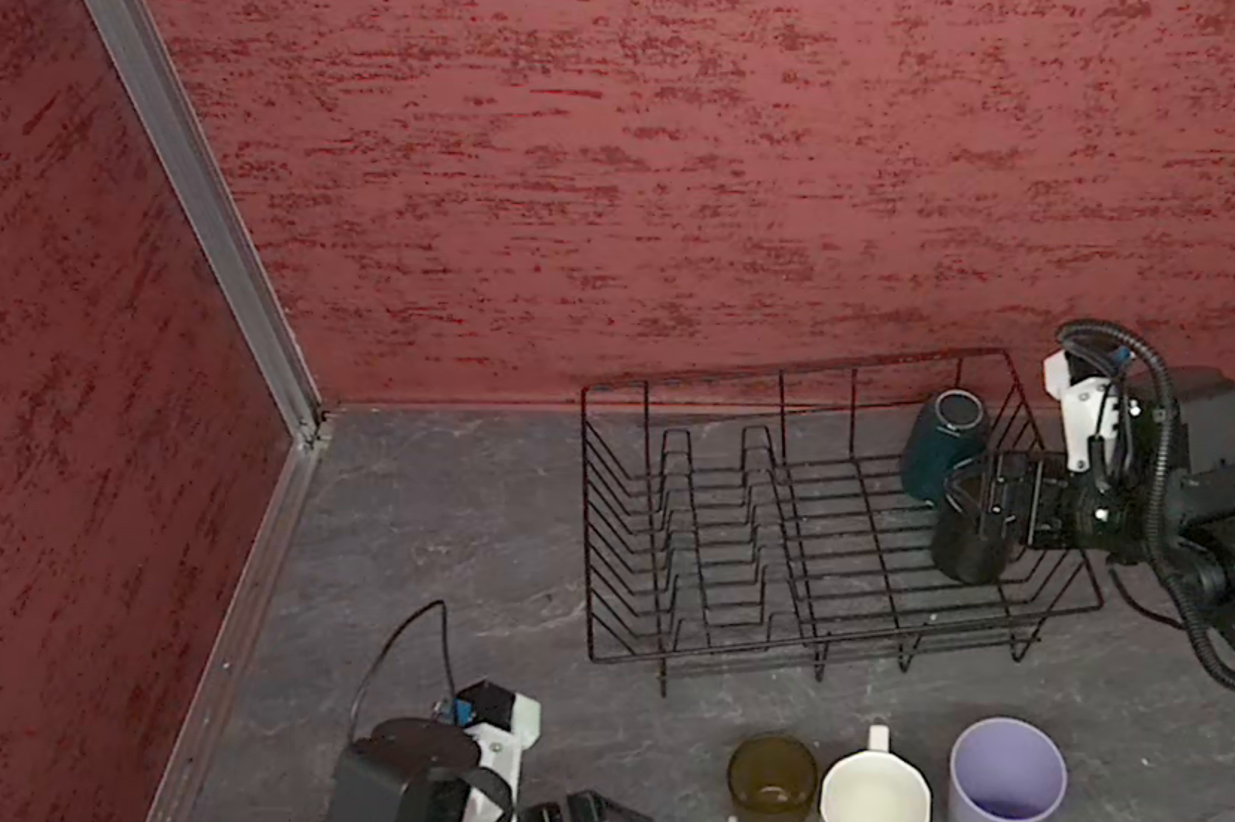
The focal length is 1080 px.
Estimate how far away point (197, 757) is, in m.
1.007
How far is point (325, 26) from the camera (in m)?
0.925
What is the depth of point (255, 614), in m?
1.081
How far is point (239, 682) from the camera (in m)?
1.032
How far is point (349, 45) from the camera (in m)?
0.940
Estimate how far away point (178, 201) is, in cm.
102.2
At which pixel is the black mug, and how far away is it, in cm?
(980, 554), 105.7 cm
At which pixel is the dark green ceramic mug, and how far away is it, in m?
(955, 428), 1.050 m
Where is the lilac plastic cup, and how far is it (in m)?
(1006, 775), 0.851 m
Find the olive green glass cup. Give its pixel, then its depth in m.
(772, 787), 0.930 m
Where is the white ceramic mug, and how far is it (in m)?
(875, 804), 0.883 m
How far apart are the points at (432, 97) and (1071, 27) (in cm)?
56.4
